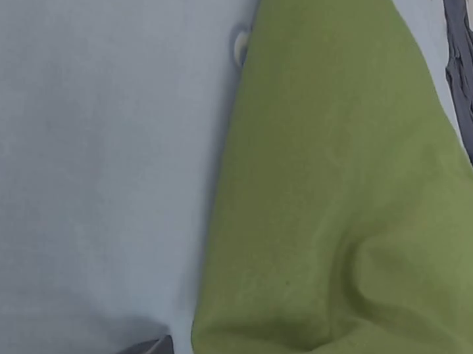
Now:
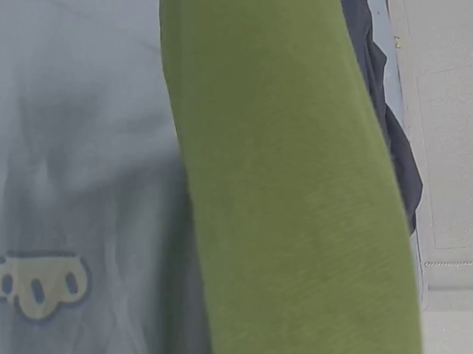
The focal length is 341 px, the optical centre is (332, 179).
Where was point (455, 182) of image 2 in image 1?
out of view
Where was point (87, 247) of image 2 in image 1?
hidden
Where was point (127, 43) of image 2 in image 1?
out of view
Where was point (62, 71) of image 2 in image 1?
out of view
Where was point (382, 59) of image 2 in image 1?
out of view
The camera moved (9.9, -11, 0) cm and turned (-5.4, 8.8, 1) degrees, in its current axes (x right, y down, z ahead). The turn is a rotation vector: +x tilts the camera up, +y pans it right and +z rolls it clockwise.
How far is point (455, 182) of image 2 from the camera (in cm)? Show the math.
Same point in image 1: out of view, so can't triangulate
Depth by eye ≈ 89.2 cm
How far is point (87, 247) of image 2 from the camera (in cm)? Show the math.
Same point in image 1: hidden, so can't triangulate
Depth by eye ≈ 15.9 cm
